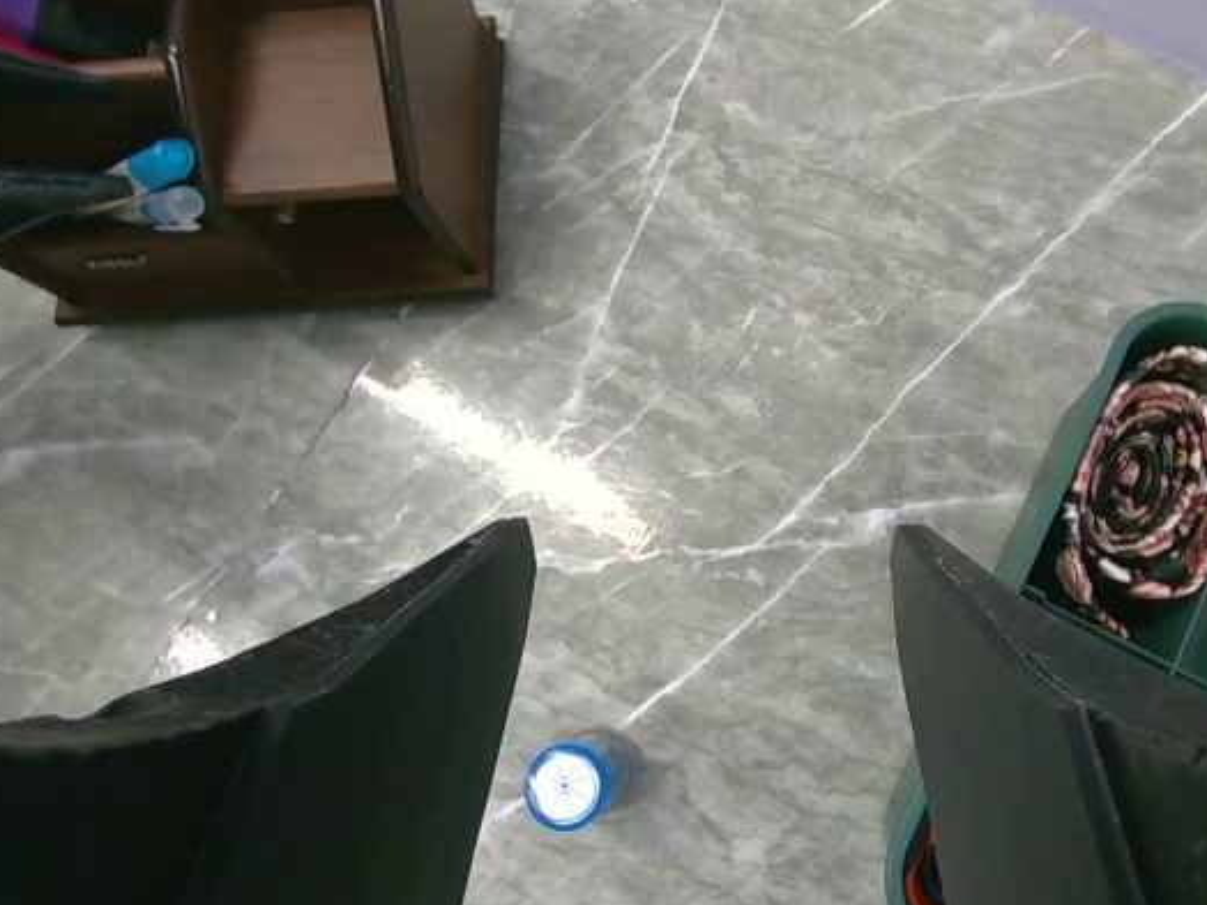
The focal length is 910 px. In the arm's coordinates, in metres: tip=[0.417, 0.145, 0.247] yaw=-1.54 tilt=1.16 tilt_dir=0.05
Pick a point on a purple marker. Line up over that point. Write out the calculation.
Purple marker: at (26, 8)
Spot straight below the gripper: (748, 635)
Offset right in the image ≈ -0.255 m
Offset up in the image ≈ 0.208 m
Image right, in the arm's axes = (cos(yaw), sin(yaw)) = (cos(-1.54), sin(-1.54)) = (0.031, -1.000)
Image up, in the arm's axes = (-sin(yaw), cos(yaw)) = (1.000, 0.031)
Move = offset right × image right + offset up × image up = -0.255 × (0.031, -1.000) + 0.208 × (1.000, 0.031) = (0.200, 0.261) m
Goal = tip + move = (0.417, 0.145) + (0.200, 0.261) = (0.617, 0.406) m
Length of the move = √(0.200² + 0.261²) = 0.329 m
Lined up before the move (within 0.02 m)? 0.329 ≥ 0.02, so no
